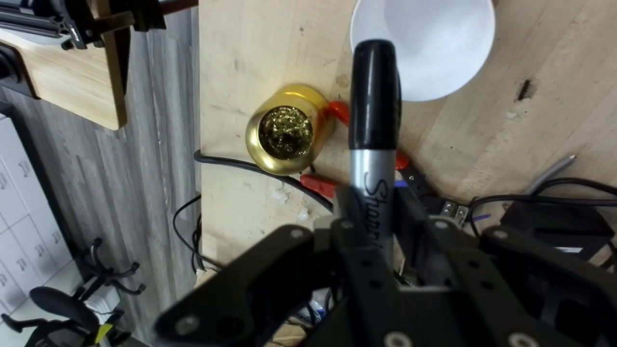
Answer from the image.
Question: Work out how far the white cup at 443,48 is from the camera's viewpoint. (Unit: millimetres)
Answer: 250 mm

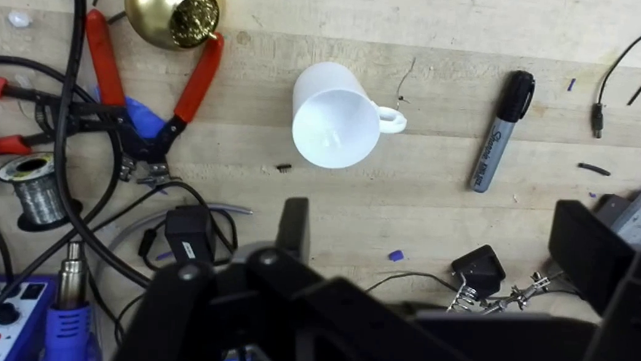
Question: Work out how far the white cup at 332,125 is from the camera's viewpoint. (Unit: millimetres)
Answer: 367 mm

